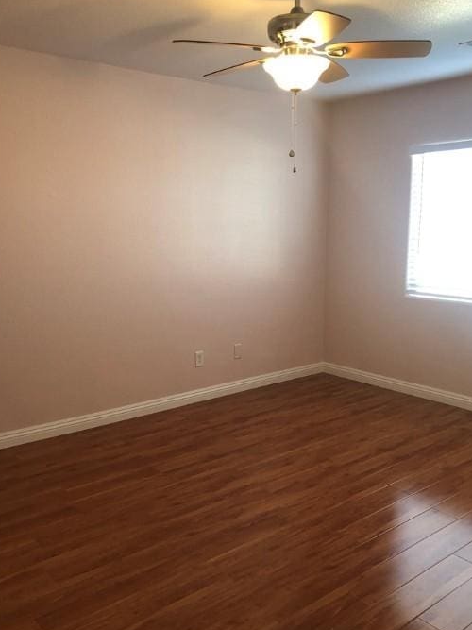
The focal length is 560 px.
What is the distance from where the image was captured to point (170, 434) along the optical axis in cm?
393

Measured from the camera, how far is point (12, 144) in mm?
3482

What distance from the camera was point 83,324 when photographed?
3.93 metres

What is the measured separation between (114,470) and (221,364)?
5.26 ft

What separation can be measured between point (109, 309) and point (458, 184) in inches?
113

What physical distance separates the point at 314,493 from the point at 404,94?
3291mm

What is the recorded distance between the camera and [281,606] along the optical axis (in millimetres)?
2213

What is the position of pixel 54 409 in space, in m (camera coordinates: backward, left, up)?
(-3.87, 1.25, -0.65)

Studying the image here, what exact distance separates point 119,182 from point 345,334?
260cm

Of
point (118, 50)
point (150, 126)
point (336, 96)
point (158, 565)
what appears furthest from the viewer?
point (336, 96)

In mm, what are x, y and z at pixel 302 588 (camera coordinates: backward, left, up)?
(-2319, -271, -1118)

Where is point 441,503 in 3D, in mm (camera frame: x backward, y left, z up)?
(-3012, -1086, -999)

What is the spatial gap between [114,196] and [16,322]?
1.09 m

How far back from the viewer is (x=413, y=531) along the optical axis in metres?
2.75

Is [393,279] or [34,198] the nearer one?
[34,198]

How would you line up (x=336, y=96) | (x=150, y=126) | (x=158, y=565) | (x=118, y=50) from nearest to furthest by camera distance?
(x=158, y=565)
(x=118, y=50)
(x=150, y=126)
(x=336, y=96)

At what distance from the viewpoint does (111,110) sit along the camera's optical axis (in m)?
3.86

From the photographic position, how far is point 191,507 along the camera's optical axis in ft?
9.66

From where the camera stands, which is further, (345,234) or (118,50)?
(345,234)

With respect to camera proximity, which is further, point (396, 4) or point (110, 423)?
point (110, 423)

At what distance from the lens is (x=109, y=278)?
4011 millimetres

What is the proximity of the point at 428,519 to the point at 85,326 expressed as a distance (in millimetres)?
2479

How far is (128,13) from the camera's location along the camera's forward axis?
2.80 m
